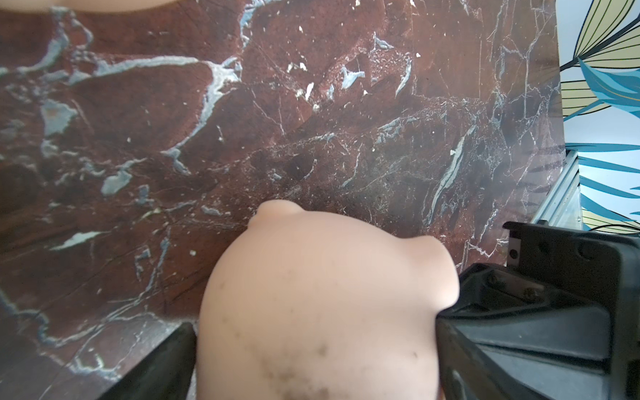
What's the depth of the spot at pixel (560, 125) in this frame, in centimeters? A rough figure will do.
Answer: 45 centimeters
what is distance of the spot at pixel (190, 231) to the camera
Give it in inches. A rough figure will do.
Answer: 5 inches
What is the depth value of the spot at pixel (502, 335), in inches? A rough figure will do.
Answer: 4 inches
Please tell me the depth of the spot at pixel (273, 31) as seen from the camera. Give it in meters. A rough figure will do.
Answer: 0.14 meters
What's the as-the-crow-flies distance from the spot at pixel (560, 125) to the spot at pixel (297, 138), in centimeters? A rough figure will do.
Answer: 54 centimeters
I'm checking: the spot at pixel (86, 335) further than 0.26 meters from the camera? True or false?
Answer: false
